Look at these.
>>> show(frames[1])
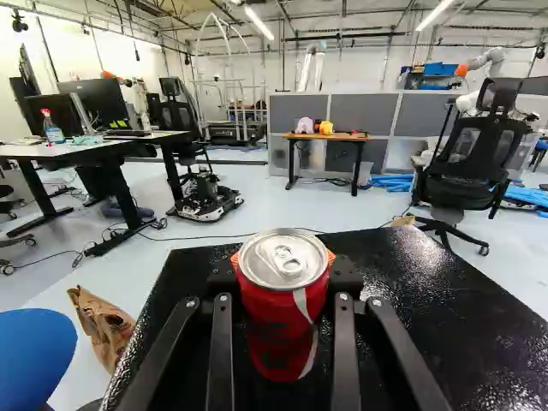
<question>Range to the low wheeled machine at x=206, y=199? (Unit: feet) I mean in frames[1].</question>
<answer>7ft</answer>
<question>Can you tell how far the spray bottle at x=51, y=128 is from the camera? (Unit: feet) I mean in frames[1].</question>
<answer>5ft</answer>
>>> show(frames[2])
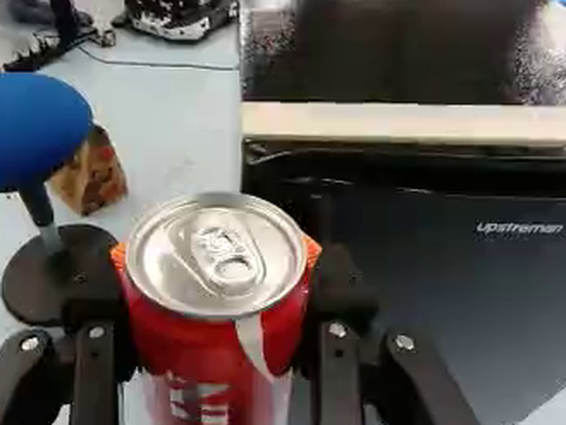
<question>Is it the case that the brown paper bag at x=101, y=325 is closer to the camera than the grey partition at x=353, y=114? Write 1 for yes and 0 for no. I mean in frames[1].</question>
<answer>1</answer>
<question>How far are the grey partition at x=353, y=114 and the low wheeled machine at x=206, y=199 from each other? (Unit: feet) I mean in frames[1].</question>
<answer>7ft</answer>
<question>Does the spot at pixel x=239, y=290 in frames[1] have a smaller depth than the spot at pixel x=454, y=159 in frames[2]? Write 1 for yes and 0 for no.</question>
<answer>1</answer>
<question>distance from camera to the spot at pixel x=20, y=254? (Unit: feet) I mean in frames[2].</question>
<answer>3ft</answer>
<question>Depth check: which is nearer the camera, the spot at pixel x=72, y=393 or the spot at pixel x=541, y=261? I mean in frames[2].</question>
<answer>the spot at pixel x=72, y=393</answer>
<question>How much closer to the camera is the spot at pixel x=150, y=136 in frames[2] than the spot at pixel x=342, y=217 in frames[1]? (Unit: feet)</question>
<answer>2ft</answer>
